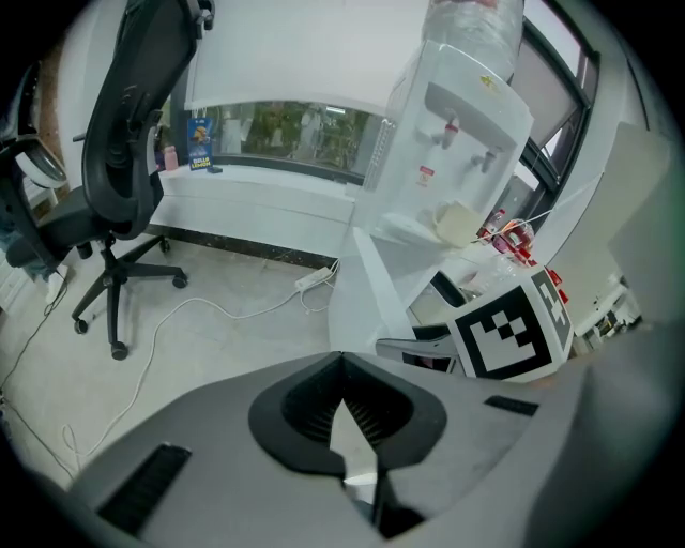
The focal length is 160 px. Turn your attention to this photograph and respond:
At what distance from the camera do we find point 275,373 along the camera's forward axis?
71 millimetres

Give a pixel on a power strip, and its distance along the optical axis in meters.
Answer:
(311, 282), 0.732 meters

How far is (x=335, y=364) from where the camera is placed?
9.0 centimetres

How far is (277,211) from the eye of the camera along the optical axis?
2.088 ft

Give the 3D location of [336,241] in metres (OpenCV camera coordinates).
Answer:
(-0.020, -0.147, 0.728)

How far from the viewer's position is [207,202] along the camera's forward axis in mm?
596

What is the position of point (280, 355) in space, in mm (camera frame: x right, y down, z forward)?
(-206, 284, 503)

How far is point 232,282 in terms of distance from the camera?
2.157 ft

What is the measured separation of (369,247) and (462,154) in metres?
0.307

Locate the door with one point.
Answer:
[368,284]

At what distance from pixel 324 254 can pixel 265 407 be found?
0.748 m

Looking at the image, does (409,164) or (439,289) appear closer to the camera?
(409,164)

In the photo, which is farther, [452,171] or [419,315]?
[419,315]

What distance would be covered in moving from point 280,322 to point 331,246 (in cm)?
40.0

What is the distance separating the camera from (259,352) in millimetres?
491

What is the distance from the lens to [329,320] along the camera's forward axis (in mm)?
618

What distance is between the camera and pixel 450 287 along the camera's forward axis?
72.1cm

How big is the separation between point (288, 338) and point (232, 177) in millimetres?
720

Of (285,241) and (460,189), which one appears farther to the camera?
(285,241)
